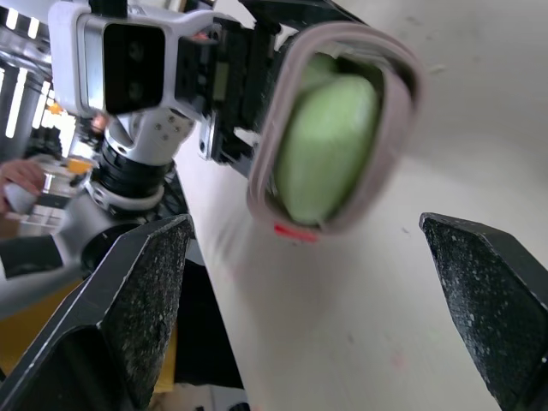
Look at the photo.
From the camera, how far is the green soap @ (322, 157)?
The green soap @ (322, 157) is at a depth of 9.8 cm.

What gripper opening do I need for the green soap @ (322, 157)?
The green soap @ (322, 157) is approximately 2.5 cm in width.

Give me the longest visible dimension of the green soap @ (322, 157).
The maximum extent of the green soap @ (322, 157) is roughly 4.8 cm.

